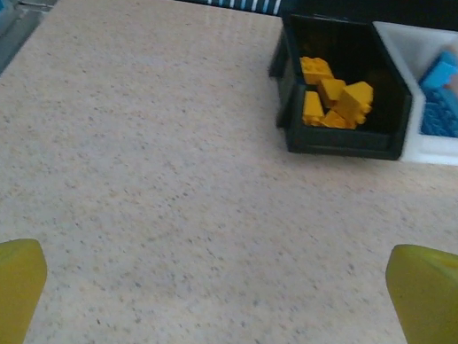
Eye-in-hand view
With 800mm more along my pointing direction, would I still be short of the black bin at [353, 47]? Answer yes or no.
no
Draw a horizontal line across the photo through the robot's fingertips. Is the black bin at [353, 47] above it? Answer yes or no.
Yes.
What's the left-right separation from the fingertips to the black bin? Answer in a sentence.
Laterally, the black bin lies away from the gripper tips by 177mm to the right.
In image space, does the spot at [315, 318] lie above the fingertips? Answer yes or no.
No.
